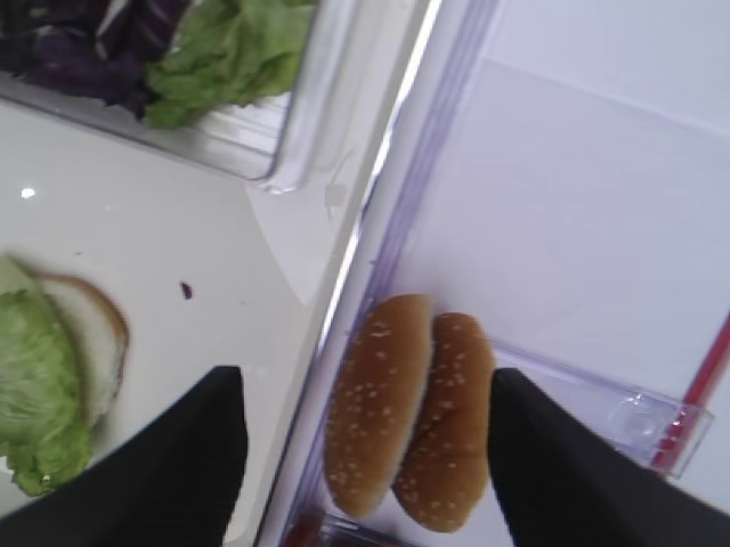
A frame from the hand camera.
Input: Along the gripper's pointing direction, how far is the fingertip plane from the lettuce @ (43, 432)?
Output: 0.13 m
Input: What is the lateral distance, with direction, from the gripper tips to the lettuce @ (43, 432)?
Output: left by 0.16 m
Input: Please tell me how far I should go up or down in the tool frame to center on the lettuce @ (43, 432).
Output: down by 0.11 m
